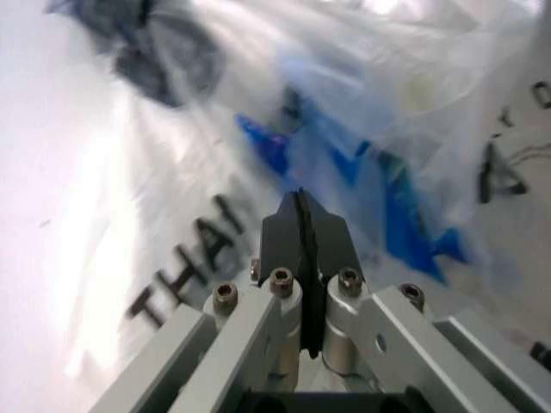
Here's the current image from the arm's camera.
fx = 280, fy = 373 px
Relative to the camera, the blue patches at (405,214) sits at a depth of 8.9 in.
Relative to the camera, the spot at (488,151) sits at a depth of 9.1 in.
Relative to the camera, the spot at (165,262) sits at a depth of 7.3 in.
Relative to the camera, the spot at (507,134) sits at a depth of 9.2 in.
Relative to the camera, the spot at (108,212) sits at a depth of 7.4 in.
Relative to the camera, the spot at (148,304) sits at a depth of 7.1 in.
